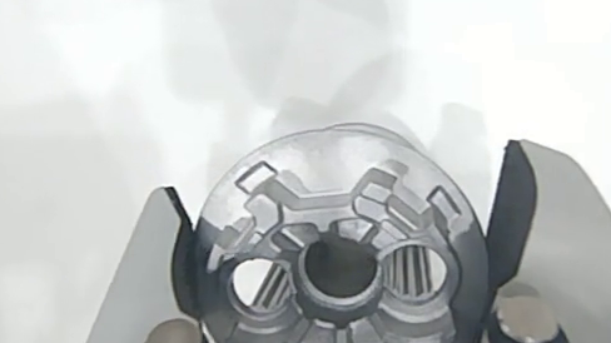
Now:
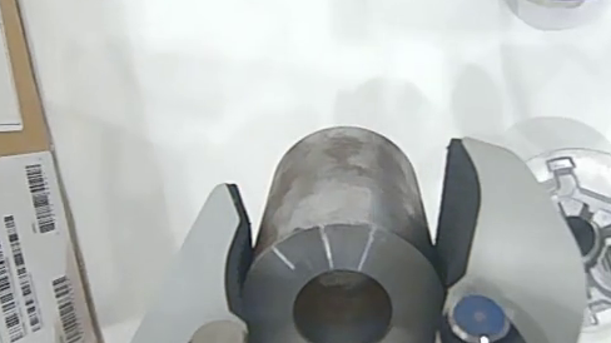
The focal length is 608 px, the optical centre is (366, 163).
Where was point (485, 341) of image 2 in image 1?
on the gripper
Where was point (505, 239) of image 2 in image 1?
moved
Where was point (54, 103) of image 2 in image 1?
out of view
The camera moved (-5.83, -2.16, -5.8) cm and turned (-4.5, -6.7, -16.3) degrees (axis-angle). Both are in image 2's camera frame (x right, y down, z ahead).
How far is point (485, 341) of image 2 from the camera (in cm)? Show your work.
In image 1: it moves with the camera, so can't triangulate
Depth by eye ~ 7.6 cm
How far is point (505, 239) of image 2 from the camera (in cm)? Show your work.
In image 1: it moved, so can't triangulate
Depth by eye ~ 9.1 cm
